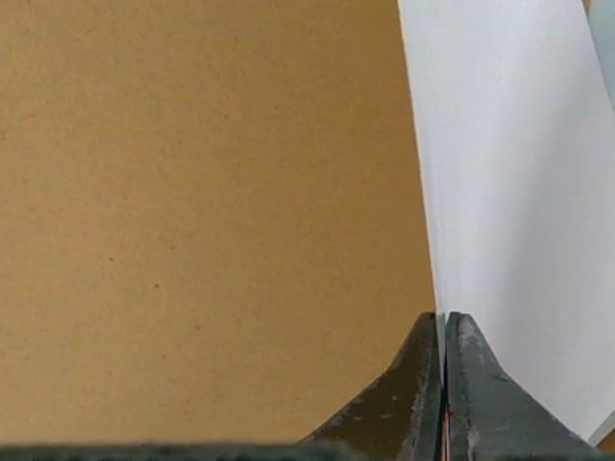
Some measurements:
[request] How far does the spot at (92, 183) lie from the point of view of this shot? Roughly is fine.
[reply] Maybe 11 inches.
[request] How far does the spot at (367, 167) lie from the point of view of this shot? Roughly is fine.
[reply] Maybe 12 inches.
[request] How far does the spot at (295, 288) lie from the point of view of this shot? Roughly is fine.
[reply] Maybe 12 inches.
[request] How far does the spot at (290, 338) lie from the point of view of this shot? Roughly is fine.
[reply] Maybe 12 inches.
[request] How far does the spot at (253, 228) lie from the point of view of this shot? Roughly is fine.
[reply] Maybe 12 inches.
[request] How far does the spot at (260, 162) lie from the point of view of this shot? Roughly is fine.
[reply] Maybe 12 inches.
